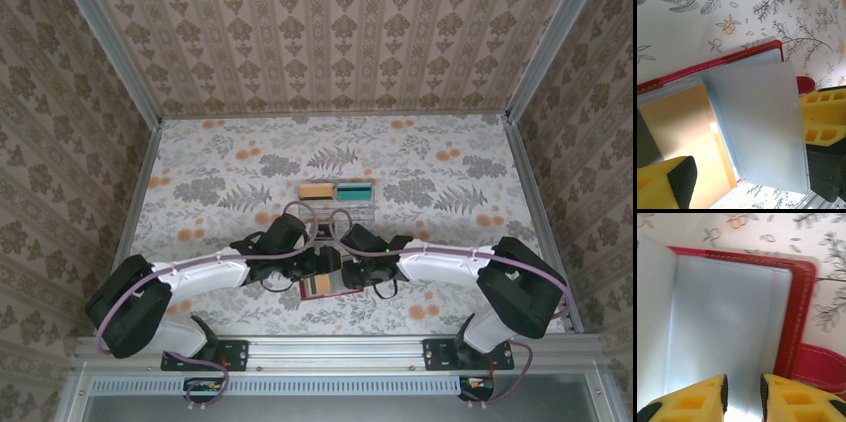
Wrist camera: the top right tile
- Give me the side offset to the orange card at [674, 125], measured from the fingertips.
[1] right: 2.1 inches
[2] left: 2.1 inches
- 2
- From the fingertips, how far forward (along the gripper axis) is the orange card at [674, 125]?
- 0.7 inches.
